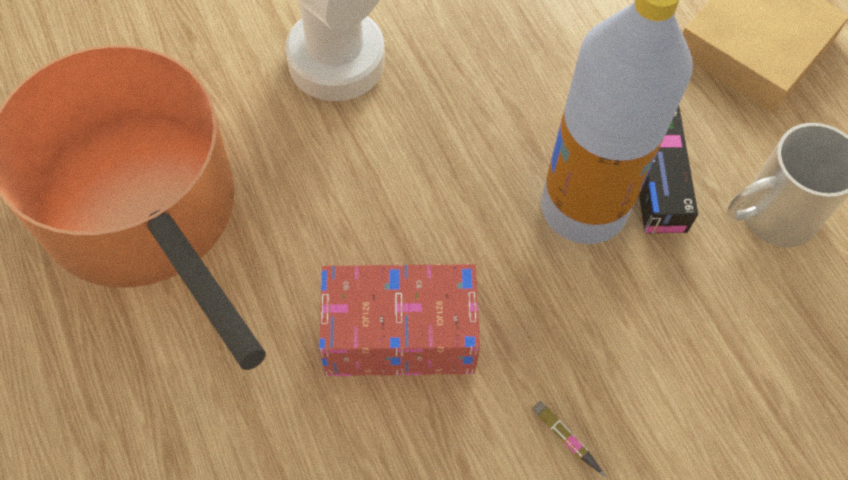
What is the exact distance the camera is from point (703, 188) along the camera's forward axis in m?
0.943

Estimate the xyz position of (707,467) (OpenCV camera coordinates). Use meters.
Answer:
(0.248, 0.199, 0.815)

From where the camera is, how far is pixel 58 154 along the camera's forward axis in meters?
0.938

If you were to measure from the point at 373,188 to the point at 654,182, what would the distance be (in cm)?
27.6

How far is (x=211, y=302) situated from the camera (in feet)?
2.403

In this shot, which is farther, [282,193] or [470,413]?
[282,193]

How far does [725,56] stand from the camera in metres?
0.975

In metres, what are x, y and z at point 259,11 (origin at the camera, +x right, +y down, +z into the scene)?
(-0.183, -0.254, 1.037)

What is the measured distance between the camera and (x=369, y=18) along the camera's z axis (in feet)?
3.258

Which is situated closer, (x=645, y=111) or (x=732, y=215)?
(x=645, y=111)

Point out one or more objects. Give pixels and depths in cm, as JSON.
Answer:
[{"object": "box", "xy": [399, 320], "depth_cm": 79.7}, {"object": "marker", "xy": [566, 435], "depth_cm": 81.4}]

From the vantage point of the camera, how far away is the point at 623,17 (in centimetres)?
68.4

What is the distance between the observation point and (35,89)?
2.834 feet

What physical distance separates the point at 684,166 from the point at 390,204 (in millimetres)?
290

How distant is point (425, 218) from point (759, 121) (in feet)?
1.219

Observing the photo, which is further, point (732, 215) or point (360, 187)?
point (360, 187)

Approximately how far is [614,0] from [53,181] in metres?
0.634

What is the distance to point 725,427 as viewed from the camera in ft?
2.729
